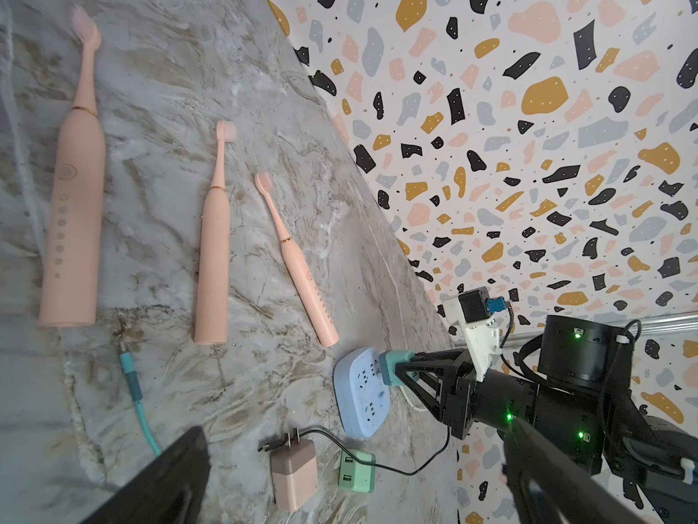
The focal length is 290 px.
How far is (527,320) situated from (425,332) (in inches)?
13.84

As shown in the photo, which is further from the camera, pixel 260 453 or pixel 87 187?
pixel 260 453

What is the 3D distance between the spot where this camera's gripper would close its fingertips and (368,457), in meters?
0.326

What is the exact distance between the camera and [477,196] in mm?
627

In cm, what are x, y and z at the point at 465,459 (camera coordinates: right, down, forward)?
(31.0, 49.1, 75.9)

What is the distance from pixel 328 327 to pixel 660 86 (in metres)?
0.606

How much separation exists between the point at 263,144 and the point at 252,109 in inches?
1.64

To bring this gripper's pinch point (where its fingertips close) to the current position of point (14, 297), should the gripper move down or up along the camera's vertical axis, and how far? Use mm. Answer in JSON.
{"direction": "up", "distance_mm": 35}

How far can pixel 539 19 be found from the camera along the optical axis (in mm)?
431

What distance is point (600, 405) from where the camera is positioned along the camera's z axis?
0.258 metres

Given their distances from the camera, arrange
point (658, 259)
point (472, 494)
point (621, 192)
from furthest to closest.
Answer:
point (472, 494) → point (658, 259) → point (621, 192)

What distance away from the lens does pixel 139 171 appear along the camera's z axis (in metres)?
0.240

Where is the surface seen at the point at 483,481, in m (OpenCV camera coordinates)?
(0.337, 0.515, 0.712)

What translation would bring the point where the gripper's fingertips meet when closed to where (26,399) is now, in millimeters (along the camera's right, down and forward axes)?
(-180, 17, 68)

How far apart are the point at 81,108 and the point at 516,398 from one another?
431 millimetres

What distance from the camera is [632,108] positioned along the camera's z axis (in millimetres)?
478

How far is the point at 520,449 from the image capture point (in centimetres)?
8.2

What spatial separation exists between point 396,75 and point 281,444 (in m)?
0.542

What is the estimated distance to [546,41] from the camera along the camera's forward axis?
44.4 centimetres

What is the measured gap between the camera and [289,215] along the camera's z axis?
38.5 centimetres

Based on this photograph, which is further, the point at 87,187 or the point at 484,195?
the point at 484,195

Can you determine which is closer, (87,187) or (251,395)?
(87,187)

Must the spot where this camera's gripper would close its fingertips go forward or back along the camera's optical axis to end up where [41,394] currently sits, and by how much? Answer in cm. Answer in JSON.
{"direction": "forward", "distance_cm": 7.3}

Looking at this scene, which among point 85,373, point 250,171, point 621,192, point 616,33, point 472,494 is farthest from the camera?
point 472,494

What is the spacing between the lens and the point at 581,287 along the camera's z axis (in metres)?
0.725

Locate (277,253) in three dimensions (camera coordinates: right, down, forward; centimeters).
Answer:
(-8.5, -0.9, 35.0)

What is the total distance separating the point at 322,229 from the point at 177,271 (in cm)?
22.5
